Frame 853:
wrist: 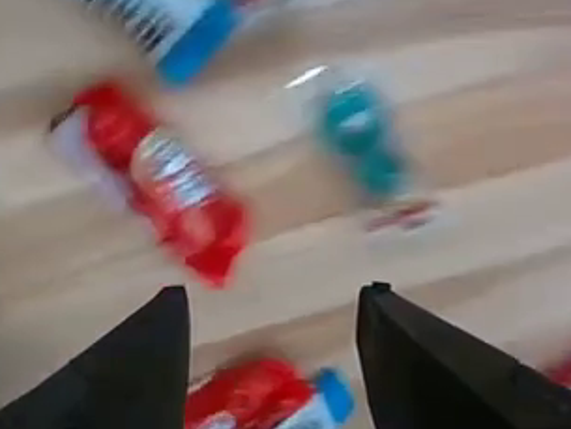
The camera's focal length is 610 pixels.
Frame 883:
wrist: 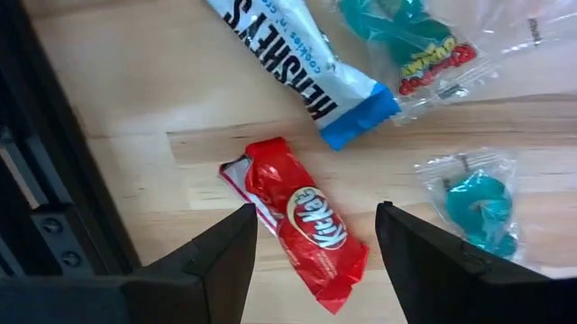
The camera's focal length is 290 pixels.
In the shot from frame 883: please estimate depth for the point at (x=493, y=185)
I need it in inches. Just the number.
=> 5
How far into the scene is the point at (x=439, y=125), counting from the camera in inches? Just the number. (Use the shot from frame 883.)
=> 5
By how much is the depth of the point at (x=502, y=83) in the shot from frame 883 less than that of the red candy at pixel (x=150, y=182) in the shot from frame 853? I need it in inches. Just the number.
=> 4
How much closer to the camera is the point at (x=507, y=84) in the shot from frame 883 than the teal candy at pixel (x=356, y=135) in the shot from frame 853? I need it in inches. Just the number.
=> 5
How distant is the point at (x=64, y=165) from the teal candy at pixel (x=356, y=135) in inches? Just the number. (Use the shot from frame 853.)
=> 4
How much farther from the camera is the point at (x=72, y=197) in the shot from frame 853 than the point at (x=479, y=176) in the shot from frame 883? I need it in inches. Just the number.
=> 4
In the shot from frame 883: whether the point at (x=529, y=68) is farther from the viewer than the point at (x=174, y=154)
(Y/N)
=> N
